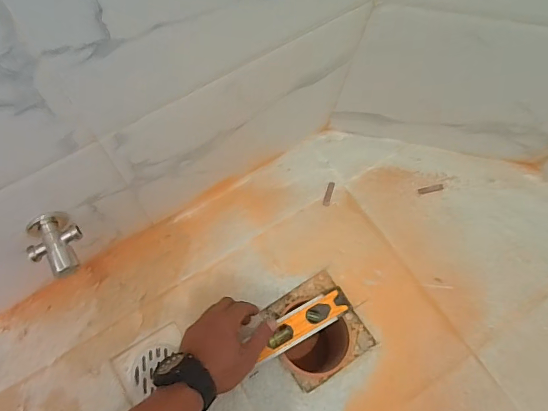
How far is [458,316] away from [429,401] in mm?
127

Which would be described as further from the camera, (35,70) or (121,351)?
(121,351)

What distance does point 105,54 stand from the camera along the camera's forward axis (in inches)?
11.15

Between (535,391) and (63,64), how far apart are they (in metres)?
0.675

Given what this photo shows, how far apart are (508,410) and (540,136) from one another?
1.239 ft

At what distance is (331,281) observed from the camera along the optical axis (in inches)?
23.45

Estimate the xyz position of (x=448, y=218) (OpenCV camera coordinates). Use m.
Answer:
(0.264, 0.021, 0.631)

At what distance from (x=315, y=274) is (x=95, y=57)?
42.7 centimetres

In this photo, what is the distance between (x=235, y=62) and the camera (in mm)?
382

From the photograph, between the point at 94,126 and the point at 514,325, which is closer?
the point at 94,126

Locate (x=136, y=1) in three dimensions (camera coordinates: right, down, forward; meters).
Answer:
(-0.095, -0.140, 0.263)

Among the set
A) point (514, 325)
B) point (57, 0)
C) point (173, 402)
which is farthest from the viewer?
point (514, 325)

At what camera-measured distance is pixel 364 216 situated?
632 mm

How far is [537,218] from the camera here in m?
0.642

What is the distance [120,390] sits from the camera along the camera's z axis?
522 mm

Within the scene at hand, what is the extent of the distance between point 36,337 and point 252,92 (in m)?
0.456

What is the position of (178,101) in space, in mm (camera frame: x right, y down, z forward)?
(-94, -102, 378)

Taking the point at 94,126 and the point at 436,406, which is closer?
the point at 94,126

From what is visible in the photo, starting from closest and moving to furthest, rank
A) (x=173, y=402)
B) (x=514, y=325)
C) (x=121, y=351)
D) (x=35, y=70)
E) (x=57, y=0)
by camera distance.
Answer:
(x=57, y=0)
(x=35, y=70)
(x=173, y=402)
(x=121, y=351)
(x=514, y=325)

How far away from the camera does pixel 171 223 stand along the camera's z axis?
0.596 m

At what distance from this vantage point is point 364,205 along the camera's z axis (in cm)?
63.6

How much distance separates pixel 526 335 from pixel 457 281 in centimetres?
10.9

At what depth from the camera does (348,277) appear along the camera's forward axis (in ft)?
1.965
